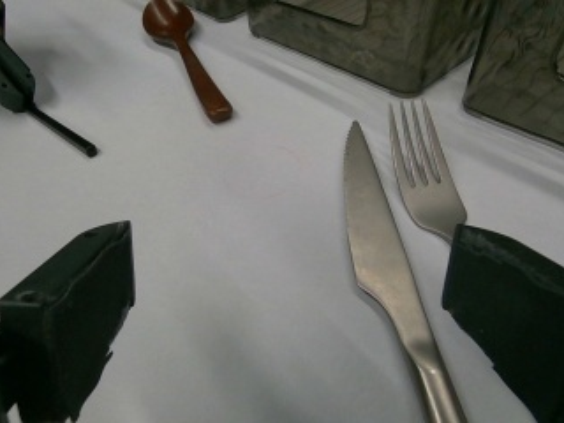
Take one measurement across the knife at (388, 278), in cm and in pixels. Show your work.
Real span ≈ 2.1 cm
Endpoints: (361, 289), (411, 271)
Span in the image = √((411 − 361)² + (289 − 271)²) = 53 px
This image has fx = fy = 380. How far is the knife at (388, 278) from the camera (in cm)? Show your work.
Distance from the camera = focal length × real span / span in the image = 380 × 2.1 / 53 = 15.1 cm
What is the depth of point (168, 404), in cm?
12.4
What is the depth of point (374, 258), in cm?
15.2
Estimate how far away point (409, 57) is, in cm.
21.0
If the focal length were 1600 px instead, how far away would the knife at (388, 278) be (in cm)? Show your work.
Distance from the camera = focal length × real span / span in the image = 1600 × 2.1 / 53 = 63.4 cm
